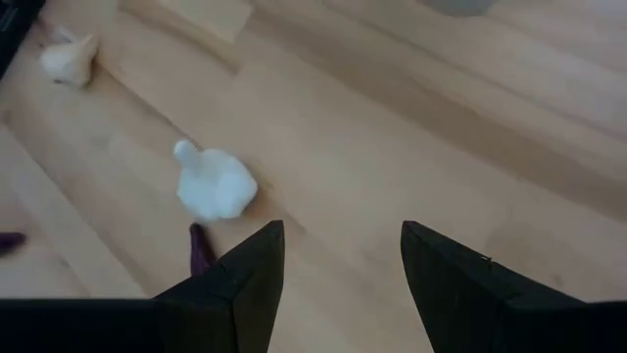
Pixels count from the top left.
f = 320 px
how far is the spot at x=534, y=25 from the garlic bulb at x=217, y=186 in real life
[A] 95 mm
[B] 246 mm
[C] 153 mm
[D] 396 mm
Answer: [B] 246 mm
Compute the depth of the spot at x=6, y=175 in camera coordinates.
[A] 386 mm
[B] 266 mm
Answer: [A] 386 mm
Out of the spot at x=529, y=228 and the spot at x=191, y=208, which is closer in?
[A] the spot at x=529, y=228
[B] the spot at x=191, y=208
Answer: [A] the spot at x=529, y=228
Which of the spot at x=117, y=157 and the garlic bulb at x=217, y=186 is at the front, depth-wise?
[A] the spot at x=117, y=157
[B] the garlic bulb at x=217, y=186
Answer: [B] the garlic bulb at x=217, y=186
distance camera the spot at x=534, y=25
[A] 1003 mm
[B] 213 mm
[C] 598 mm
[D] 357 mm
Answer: [B] 213 mm
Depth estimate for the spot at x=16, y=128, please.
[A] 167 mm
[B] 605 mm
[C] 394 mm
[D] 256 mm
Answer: [C] 394 mm
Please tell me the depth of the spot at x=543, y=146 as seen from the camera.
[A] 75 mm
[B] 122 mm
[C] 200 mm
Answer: [C] 200 mm
